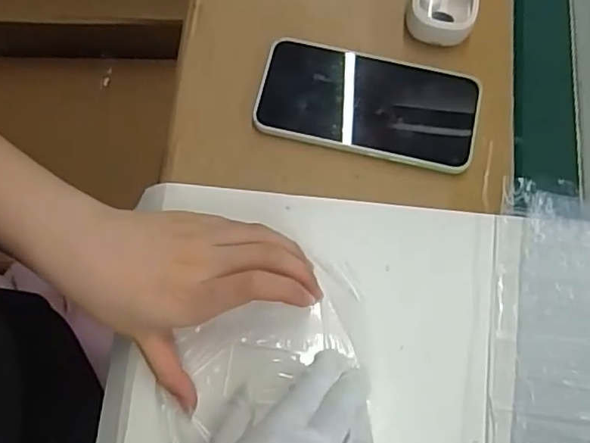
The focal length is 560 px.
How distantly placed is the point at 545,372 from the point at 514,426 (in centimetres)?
4.0

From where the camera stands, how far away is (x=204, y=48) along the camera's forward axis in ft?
1.39

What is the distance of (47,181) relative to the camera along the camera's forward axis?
1.153ft

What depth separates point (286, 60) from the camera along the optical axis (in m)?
0.41

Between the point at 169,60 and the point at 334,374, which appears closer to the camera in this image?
the point at 334,374

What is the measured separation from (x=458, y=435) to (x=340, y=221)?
158 millimetres

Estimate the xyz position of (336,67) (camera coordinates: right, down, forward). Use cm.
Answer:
(3.1, -11.3, 41.3)

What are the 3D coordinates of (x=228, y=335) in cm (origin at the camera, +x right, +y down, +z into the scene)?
(-4.4, 7.5, 37.1)

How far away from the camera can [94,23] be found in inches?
34.13

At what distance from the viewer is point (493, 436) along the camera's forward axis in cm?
35.6

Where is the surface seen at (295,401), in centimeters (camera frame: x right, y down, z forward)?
(0.0, 10.0, 31.5)

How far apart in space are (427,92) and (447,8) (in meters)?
0.07

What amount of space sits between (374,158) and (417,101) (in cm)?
5.3

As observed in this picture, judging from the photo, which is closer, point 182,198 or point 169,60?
point 182,198

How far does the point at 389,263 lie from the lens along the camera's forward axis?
0.39 m

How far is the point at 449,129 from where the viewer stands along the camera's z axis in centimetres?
40.2

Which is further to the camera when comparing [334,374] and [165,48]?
[165,48]

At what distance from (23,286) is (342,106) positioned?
1.058ft

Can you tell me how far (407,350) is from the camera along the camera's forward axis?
377 mm

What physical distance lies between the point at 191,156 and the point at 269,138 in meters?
0.06

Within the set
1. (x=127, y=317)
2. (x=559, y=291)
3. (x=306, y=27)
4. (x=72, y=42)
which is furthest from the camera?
(x=72, y=42)

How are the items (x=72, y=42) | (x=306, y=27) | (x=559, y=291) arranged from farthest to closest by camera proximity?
1. (x=72, y=42)
2. (x=306, y=27)
3. (x=559, y=291)

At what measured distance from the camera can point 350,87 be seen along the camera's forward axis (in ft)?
1.34
